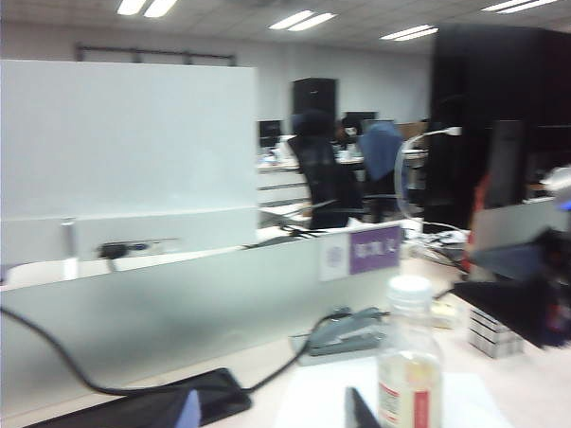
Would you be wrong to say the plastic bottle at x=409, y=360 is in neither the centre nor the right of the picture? Yes.
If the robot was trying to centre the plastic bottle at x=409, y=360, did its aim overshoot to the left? Yes.
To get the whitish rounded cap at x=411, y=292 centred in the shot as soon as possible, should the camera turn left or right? Right.
